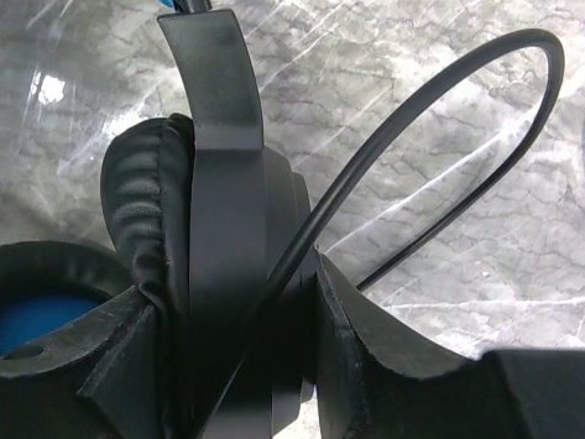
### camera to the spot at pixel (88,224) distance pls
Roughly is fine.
0.22 metres or so.

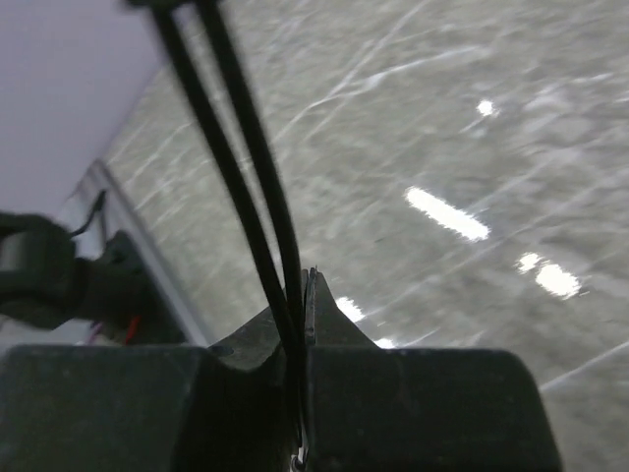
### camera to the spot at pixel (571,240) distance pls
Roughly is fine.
0.21 metres or so.

